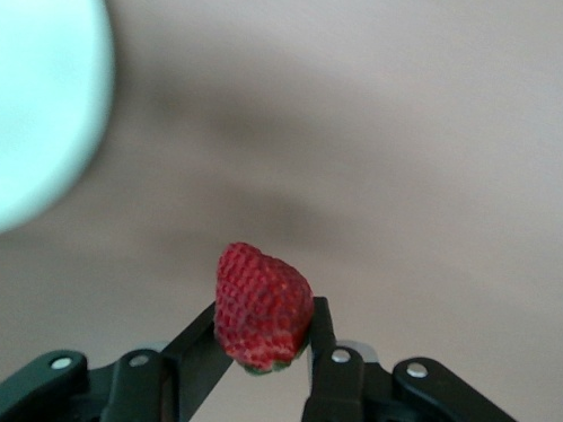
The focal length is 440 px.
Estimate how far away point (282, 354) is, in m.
0.126
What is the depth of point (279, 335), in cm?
12.5
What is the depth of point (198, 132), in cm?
23.9
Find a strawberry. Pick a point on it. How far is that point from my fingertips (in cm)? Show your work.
Where the fingertips would meet: at (266, 321), depth ~ 16.4 cm
Strawberry: at (262, 307), depth ~ 12.8 cm
Ahead = object depth - fingertip depth = 12.8 - 16.4 = -3.6 cm
Right of the fingertips ~ 0.1 cm
Down from the fingertips ~ -1.8 cm
Total distance = sqrt(ahead**2 + right**2 + down**2) = sqrt((-3.6)**2 + 0.1**2 + (-1.8)**2) = 4.0 cm
